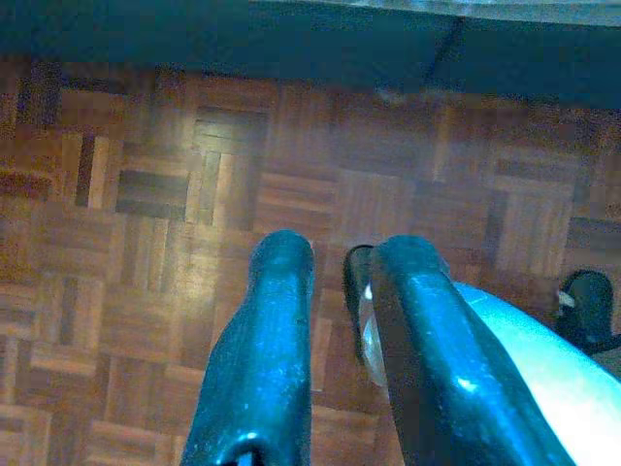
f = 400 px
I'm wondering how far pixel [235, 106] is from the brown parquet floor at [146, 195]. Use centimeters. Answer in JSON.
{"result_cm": 21.7}
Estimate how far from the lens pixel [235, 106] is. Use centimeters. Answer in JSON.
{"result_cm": 65.8}
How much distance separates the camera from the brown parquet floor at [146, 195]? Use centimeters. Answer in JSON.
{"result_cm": 67.5}
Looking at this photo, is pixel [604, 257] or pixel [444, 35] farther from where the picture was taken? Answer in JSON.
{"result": "pixel [604, 257]"}
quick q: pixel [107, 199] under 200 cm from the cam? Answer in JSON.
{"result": true}
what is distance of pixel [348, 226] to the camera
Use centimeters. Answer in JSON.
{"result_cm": 65.1}
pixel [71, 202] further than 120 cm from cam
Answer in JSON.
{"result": false}
